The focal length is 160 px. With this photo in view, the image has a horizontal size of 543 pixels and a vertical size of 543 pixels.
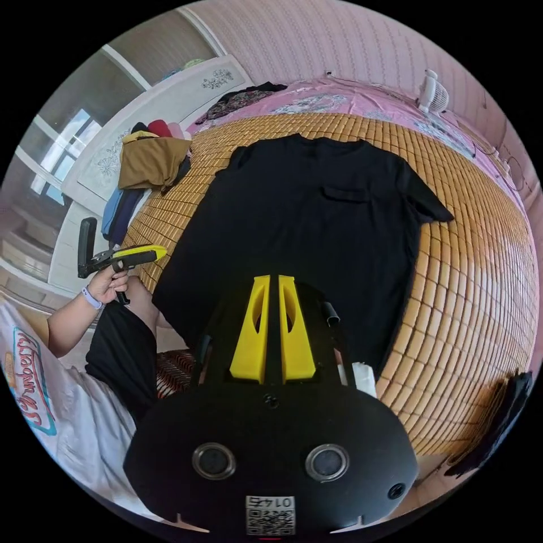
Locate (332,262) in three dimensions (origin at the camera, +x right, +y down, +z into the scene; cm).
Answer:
(9.1, -2.1, 22.0)

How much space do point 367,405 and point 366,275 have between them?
0.196 m

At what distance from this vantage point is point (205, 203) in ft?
1.144

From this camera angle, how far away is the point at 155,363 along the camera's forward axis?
0.324 meters

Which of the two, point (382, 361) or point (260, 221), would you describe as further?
point (260, 221)

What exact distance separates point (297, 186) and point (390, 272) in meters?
0.229

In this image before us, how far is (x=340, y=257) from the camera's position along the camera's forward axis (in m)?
0.219

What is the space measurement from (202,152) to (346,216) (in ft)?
2.127

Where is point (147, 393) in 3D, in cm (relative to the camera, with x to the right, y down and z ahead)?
(-28.7, 27.1, 24.3)

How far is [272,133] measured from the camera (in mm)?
399

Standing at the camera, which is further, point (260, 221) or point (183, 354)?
point (183, 354)

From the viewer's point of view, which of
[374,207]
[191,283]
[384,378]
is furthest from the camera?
[191,283]

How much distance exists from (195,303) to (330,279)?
0.240 m

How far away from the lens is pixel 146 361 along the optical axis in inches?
11.42

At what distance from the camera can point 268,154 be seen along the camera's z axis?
1.143 feet

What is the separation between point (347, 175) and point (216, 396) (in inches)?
14.86

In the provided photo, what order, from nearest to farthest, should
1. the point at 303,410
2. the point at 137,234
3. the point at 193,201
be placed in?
the point at 303,410, the point at 193,201, the point at 137,234

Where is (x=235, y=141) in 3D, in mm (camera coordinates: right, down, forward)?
(-129, -498, 450)

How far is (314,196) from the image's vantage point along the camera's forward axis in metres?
0.267

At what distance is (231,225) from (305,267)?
6.74 inches

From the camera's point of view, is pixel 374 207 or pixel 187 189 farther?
pixel 187 189

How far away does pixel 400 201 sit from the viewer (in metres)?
0.210

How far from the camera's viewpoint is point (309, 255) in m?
0.235
